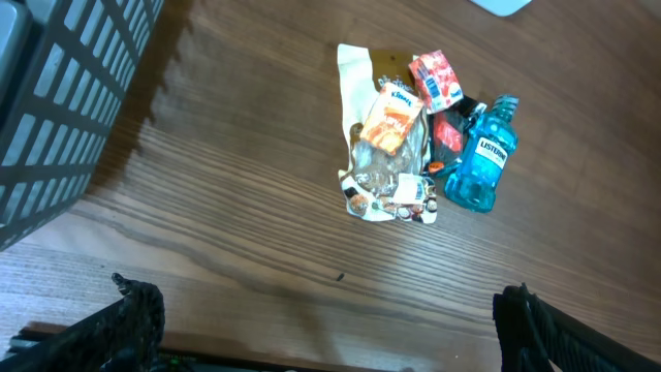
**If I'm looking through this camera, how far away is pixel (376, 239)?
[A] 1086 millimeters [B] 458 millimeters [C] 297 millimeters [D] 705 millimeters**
B

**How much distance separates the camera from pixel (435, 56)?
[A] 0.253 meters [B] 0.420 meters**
B

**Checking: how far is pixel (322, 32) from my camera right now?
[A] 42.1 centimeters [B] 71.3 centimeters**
A

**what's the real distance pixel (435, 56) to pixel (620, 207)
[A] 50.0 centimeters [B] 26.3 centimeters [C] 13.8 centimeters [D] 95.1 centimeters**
A

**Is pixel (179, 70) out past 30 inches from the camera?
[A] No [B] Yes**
A

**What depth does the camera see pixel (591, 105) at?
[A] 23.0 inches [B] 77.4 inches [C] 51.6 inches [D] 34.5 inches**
A

